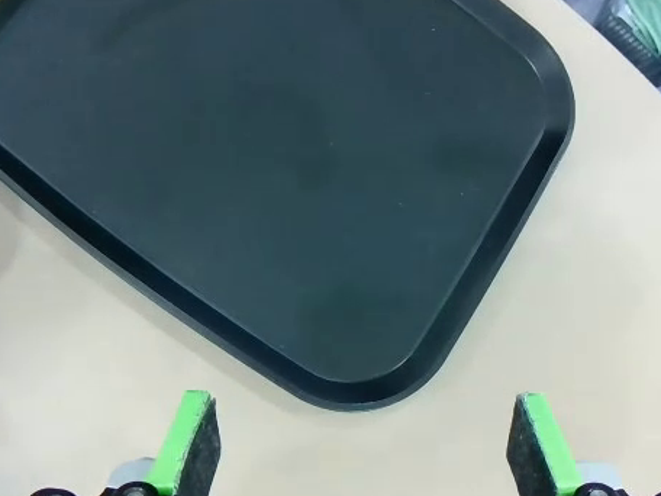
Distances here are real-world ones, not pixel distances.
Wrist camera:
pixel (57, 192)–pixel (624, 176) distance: 357 mm
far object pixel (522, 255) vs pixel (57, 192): Pixel (522, 255)
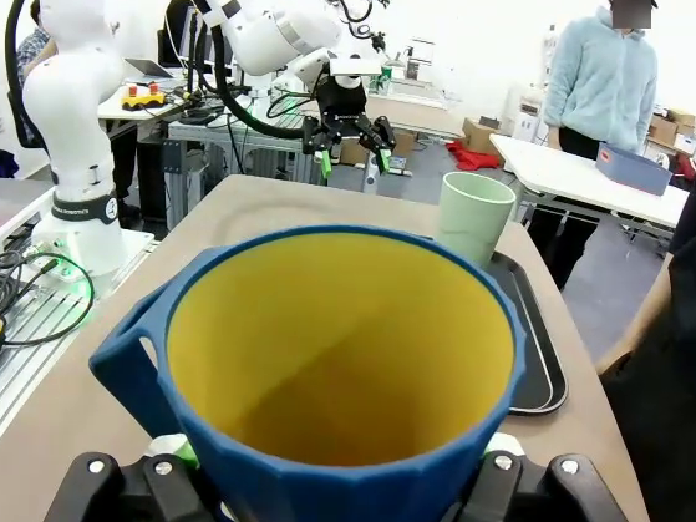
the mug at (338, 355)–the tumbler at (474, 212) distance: 375 mm
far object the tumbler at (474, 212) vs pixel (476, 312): The tumbler at (474, 212)
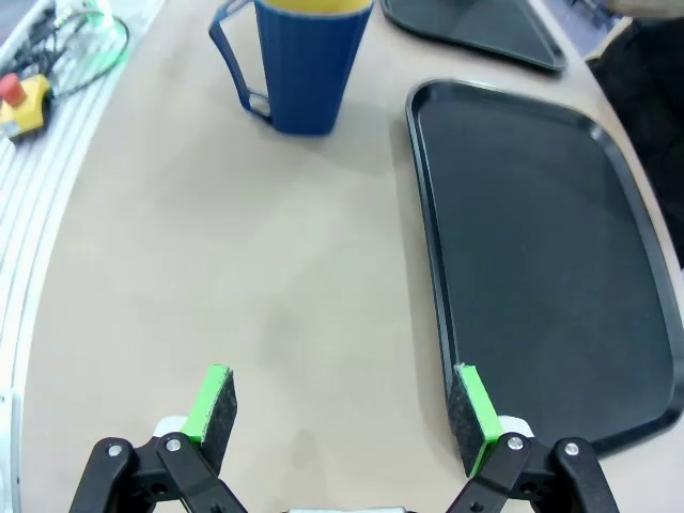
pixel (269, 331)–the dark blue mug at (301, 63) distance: 171 mm
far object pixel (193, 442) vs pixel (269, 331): Pixel (269, 331)
